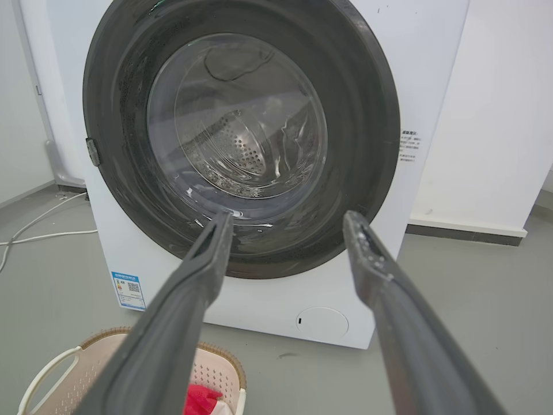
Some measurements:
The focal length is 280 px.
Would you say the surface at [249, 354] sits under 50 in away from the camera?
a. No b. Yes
b
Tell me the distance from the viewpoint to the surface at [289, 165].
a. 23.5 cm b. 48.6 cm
b
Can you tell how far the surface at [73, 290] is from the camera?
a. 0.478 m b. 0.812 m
b
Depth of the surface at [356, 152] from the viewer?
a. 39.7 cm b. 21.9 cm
a
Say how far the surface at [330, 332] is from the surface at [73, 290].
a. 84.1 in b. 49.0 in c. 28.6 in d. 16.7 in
c
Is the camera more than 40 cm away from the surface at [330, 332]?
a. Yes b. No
a
